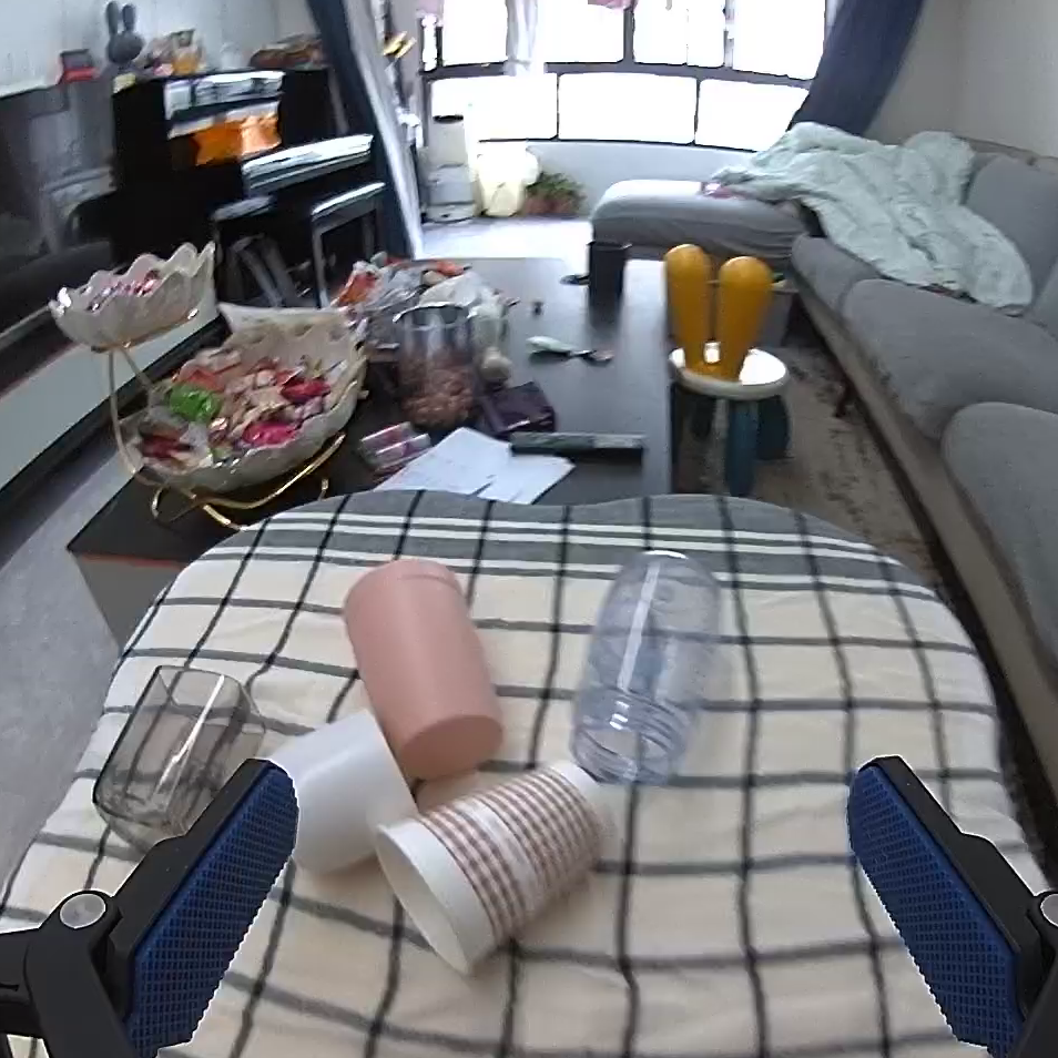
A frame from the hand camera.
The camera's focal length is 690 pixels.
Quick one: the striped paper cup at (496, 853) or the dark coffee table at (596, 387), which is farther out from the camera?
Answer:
The dark coffee table is the farther one.
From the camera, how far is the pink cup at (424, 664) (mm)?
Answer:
332 millimeters or so.
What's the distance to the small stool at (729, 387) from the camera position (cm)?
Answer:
131.1 centimeters or so.
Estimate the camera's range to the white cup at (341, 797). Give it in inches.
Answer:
About 10.9 inches.
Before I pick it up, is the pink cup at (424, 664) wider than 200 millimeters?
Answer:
No.
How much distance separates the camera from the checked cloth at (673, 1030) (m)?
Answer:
Its depth is about 0.243 meters.
